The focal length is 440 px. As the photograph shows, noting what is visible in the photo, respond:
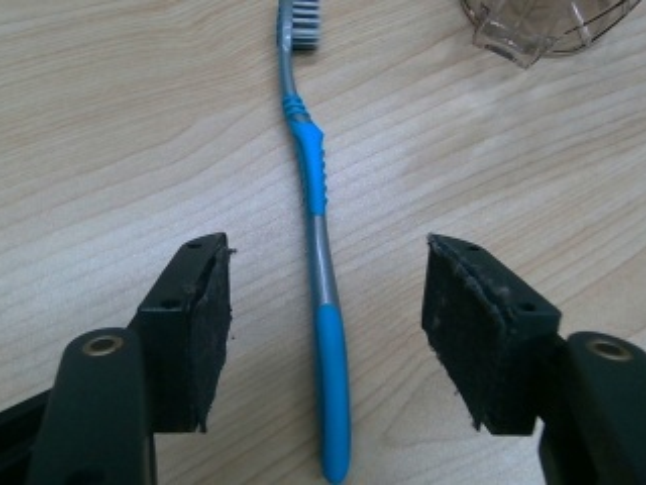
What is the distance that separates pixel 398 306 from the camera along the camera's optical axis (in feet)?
0.48

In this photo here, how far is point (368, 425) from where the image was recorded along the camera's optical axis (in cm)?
13.3

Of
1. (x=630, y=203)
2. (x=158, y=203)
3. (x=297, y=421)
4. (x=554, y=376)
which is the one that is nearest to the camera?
(x=554, y=376)

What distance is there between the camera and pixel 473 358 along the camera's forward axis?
8.2 cm

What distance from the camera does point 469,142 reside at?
0.18 metres

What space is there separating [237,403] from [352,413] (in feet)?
0.12

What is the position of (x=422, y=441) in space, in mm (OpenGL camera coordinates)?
(29, -59, -133)

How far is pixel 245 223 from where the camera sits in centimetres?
15.3

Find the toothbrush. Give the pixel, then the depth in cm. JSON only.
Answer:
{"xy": [317, 203], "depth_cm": 14.8}

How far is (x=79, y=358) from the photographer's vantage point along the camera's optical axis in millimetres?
63

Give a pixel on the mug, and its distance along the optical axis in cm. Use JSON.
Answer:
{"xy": [548, 27], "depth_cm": 17.1}

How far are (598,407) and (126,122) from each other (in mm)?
167

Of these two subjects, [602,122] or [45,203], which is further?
[602,122]

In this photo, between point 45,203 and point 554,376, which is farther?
point 45,203

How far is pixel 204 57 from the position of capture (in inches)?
7.03

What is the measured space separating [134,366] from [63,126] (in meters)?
0.14

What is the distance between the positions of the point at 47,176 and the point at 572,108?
0.681 ft

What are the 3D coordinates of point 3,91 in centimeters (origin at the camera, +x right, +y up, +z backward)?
(-12.7, 6.0, -16.2)

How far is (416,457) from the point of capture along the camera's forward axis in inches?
5.17
